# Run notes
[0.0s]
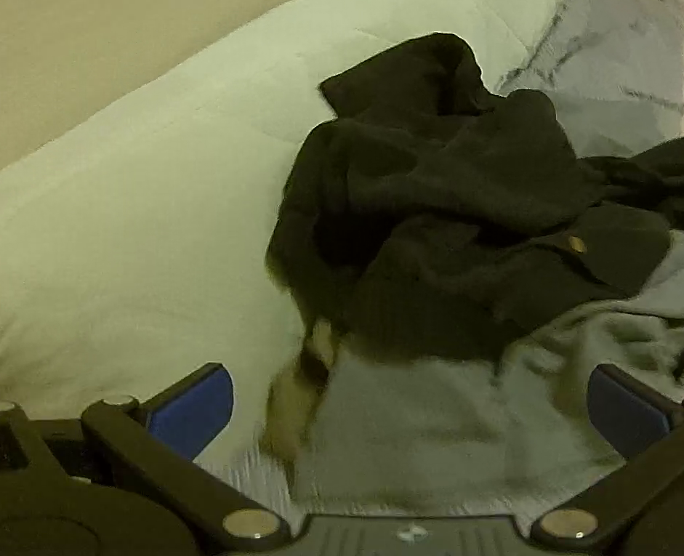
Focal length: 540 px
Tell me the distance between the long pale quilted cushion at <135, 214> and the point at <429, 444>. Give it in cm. 24 cm
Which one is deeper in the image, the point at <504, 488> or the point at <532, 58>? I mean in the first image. That would be the point at <532, 58>.
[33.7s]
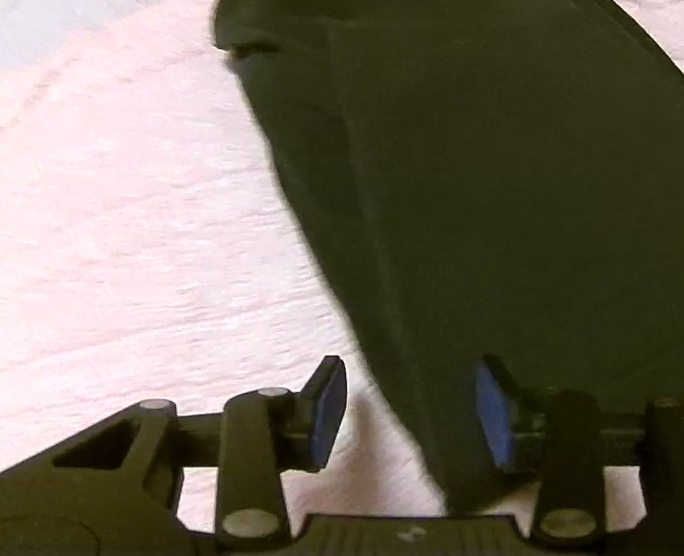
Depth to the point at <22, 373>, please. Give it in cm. It's roughly 21 cm from the lens.
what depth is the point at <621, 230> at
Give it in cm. Roughly 19 cm from the viewpoint.
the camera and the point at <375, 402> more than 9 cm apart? Yep
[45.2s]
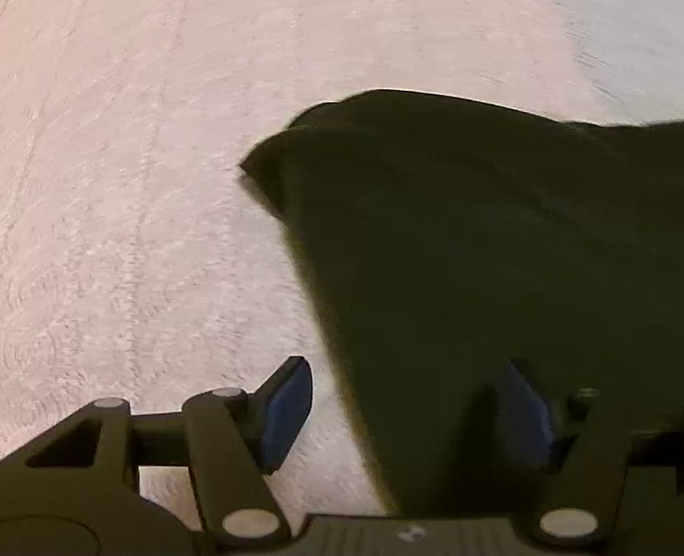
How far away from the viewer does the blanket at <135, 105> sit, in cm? Maybe 25 cm.
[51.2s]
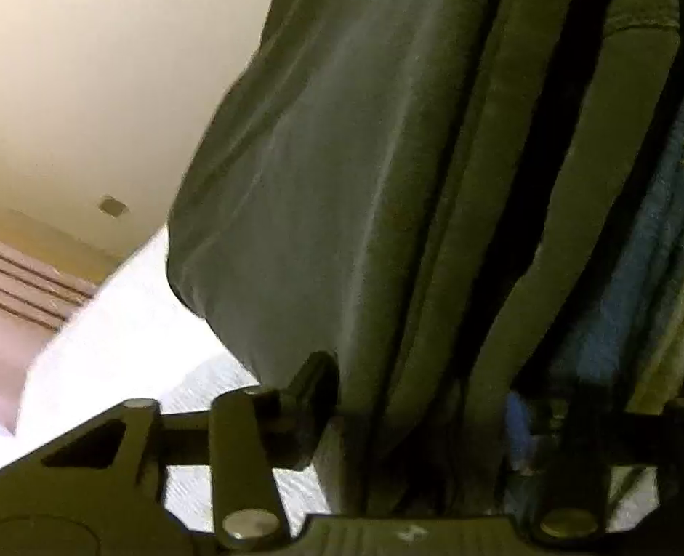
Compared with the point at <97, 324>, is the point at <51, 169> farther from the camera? Yep
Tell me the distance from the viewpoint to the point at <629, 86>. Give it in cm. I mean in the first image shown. Around 72 cm.
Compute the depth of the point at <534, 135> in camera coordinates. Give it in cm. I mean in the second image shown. Somewhere near 21 cm.
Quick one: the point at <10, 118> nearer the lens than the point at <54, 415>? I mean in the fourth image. Nope
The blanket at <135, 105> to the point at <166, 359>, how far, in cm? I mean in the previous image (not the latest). Roughly 13 cm.
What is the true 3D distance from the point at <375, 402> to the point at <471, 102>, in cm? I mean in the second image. I get 13 cm.
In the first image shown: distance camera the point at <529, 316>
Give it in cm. About 36 cm from the camera.
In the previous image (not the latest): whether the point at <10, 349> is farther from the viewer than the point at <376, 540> Yep
